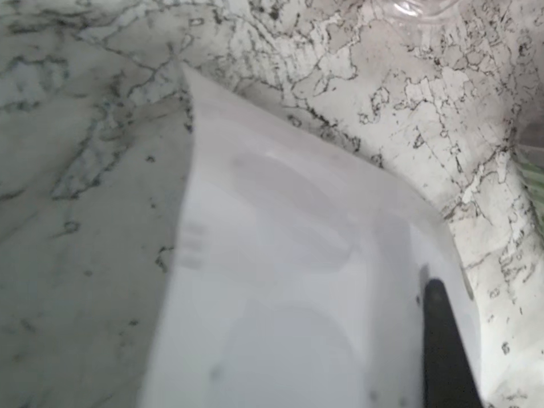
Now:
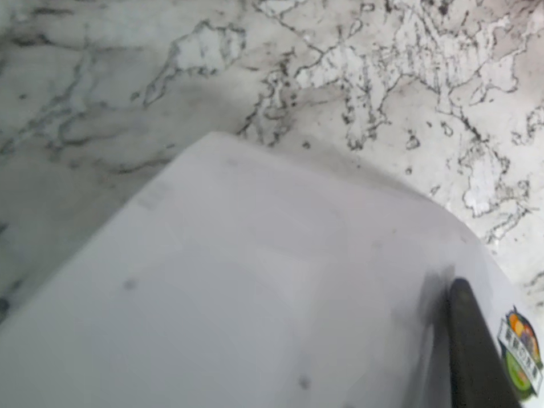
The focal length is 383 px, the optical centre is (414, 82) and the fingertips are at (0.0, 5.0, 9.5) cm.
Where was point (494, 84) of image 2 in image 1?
[334, 74]
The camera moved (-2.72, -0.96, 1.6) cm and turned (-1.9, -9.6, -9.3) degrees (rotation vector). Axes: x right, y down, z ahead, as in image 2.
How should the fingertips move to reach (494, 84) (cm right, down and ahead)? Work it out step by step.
Same point in image 1: (334, 74)
Lens distortion: small
Corrected for the turn = (334, 74) rotated by (1.9, 9.6, 9.3) degrees = (402, 54)
Parallax in x = 402 − 494 = -92 px
Pixels from centre = 402 − 414 = -12 px
Depth = (focal length × move right − pixels from centre × move ahead) ÷ parallax = (383 × (-2.72) − (-12) × 1.6) ÷ (-92) = (-1041.76 − (-19.2)) ÷ (-92) = -1022.56 ÷ (-92) = 11.1 cm
Right of the camera = (x − centre x) × depth ÷ focal length = (494 − 414) × 11.1 ÷ 383 = 2.3 cm
Down from the camera = (y − centre y) × depth ÷ focal length = (84 − 82) × 11.1 ÷ 383 = 0.1 cm
From the fingertips = (right, down, depth) − fingertips = (2.3, 0.1, 11.1) − (0.0, 5.0, 9.5) = (2.3, -4.9, 1.6) cm
Between the fingers? no
